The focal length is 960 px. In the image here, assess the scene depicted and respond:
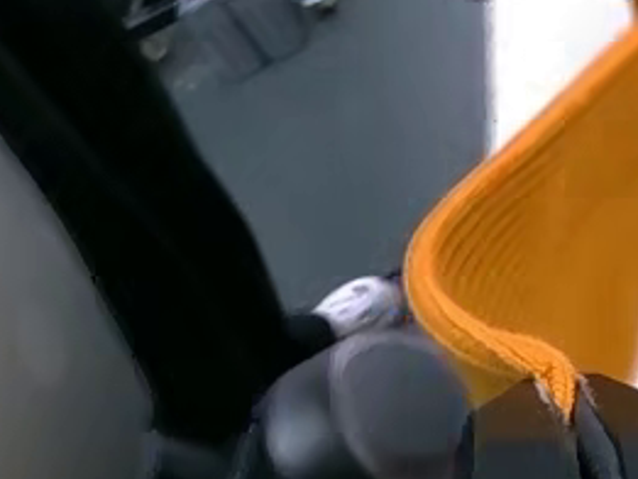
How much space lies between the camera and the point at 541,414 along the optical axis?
3.02 inches

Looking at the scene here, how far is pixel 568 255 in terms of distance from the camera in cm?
13.7

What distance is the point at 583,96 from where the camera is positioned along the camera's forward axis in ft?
0.420

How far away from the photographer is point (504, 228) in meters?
0.123

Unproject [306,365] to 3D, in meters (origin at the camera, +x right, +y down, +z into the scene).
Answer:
(-0.005, 0.055, 0.419)

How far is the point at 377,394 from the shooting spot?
38.8cm

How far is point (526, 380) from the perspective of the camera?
0.285 feet

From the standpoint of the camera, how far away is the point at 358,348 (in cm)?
40.4

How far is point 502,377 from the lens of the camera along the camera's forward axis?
99 millimetres

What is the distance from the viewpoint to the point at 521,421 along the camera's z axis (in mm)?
75
